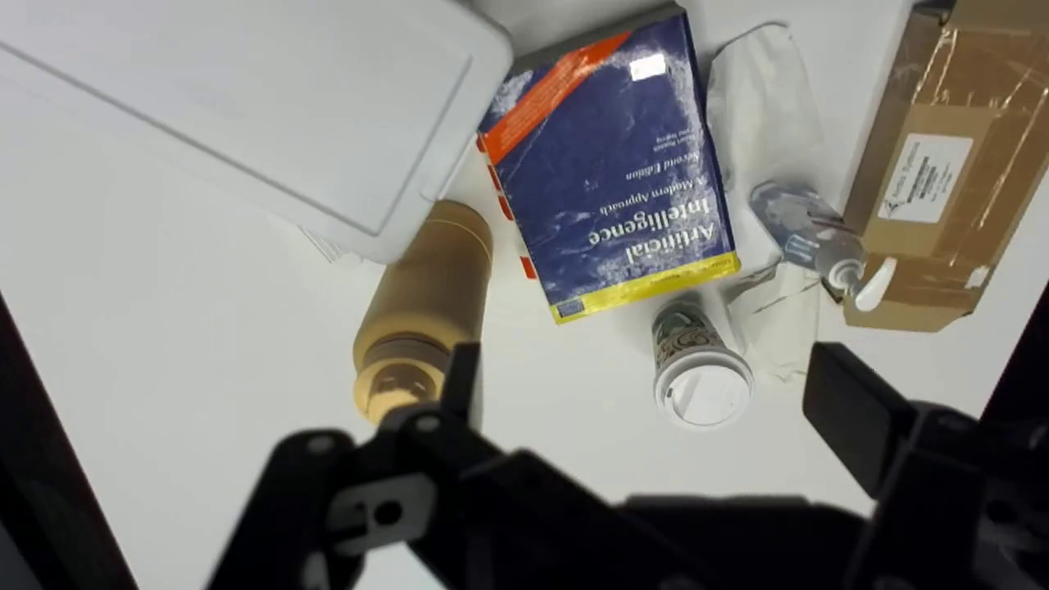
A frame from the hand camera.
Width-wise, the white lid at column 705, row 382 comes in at 3.5 inches.
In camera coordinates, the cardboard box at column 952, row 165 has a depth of 20.1 inches.
